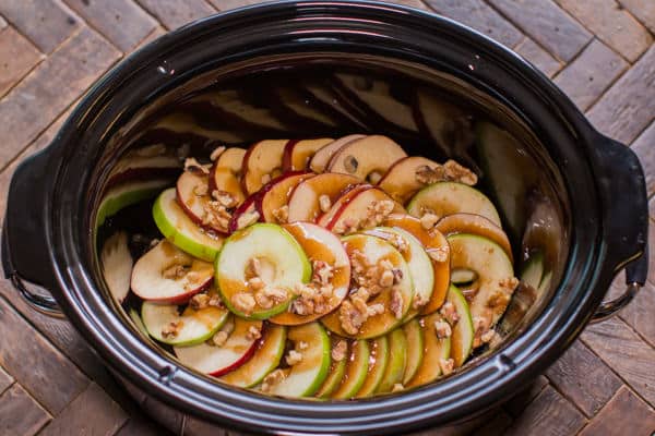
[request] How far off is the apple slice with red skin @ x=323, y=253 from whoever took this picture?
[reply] 88.3 cm
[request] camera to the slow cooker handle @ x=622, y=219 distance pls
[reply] 81.7 cm
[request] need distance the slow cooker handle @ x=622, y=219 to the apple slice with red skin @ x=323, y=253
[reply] 21.5 cm
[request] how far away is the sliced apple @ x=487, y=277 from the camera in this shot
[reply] 90.9 cm
